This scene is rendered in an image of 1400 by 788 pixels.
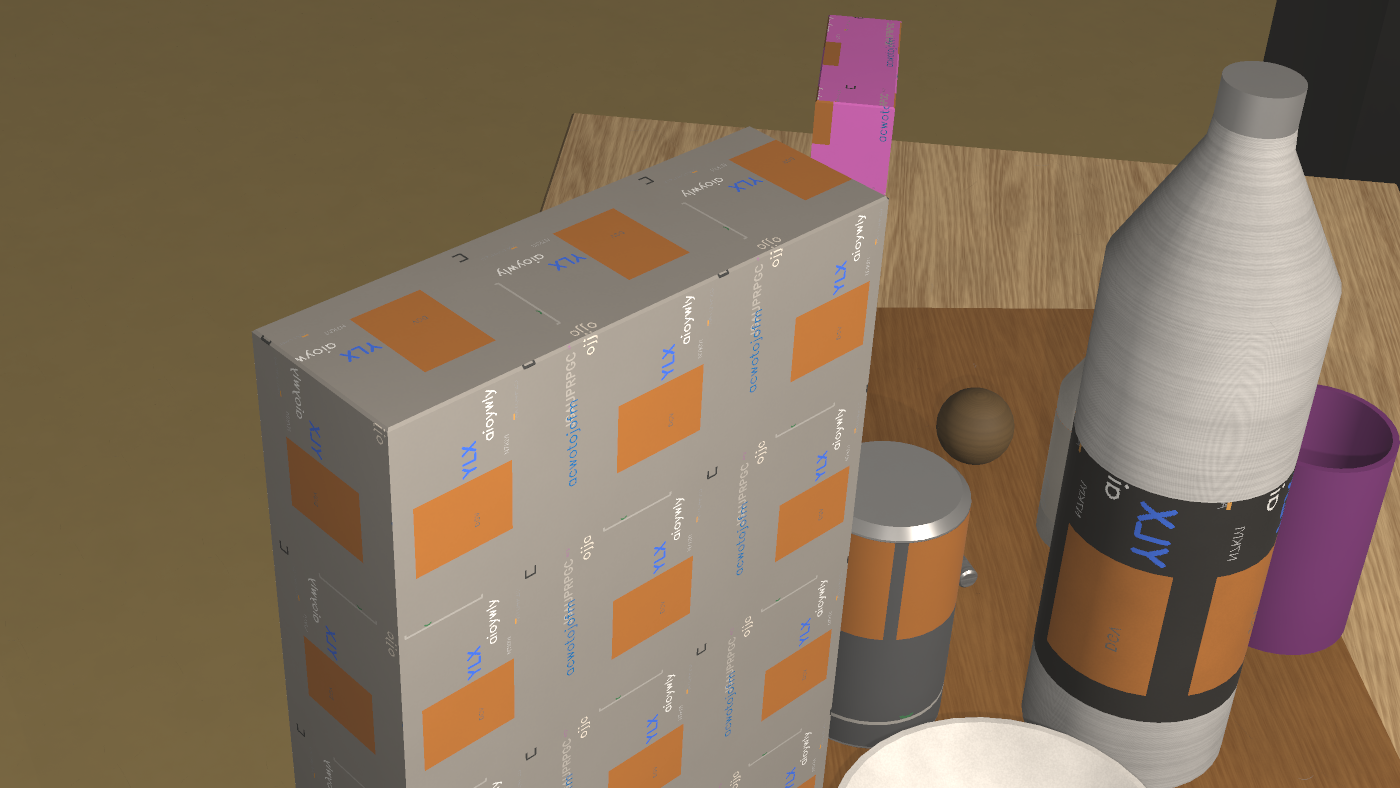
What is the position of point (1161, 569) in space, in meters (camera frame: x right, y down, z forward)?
(0.180, 0.069, 0.792)

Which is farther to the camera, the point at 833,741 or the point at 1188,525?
the point at 833,741

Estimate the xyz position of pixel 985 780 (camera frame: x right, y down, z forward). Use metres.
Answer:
(0.120, 0.162, 0.850)

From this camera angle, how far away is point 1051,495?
0.981 m

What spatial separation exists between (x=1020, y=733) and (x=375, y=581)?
1.285 feet

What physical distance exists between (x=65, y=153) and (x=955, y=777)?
230.5cm

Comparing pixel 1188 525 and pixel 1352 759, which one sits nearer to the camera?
pixel 1188 525

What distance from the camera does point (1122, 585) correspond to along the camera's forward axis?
2.638 ft

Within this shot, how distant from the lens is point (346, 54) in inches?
124.54

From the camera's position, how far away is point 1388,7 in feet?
8.394

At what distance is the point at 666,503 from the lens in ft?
2.007

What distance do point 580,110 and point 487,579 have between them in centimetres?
252.5

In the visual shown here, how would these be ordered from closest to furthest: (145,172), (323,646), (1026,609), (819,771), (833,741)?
(323,646), (819,771), (833,741), (1026,609), (145,172)

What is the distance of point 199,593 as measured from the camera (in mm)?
2106

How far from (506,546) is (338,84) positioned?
261.0 centimetres

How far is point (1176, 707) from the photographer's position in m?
0.833

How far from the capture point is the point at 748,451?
631 mm

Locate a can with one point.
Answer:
[898,592]

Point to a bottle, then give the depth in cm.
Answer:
[1185,441], 75.8 cm
